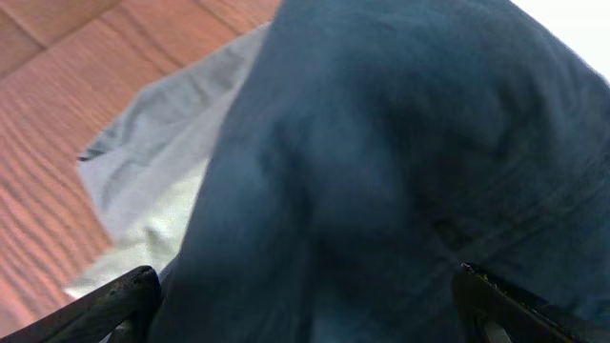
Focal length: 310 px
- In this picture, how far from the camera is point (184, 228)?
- Maybe 7.2 inches.
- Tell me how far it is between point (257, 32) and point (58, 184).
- Roughly 8.2 inches in a straight line.
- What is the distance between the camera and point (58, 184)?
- Roughly 9.8 inches.
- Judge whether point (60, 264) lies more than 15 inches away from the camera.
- No.
